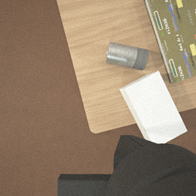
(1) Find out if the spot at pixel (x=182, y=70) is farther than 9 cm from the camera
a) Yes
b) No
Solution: a) Yes
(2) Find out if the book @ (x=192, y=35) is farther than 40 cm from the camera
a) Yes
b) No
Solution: b) No
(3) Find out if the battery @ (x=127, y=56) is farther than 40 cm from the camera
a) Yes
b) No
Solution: b) No
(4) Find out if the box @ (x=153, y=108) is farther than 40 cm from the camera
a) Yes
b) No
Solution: b) No
